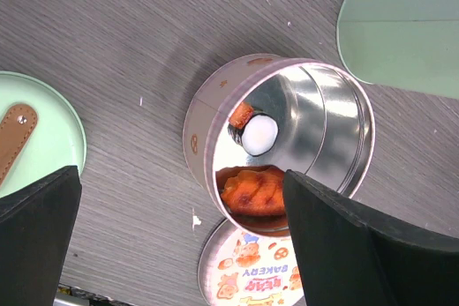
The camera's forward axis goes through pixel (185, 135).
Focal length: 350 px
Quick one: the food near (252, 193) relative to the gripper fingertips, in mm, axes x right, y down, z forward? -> (57, 31, 133)
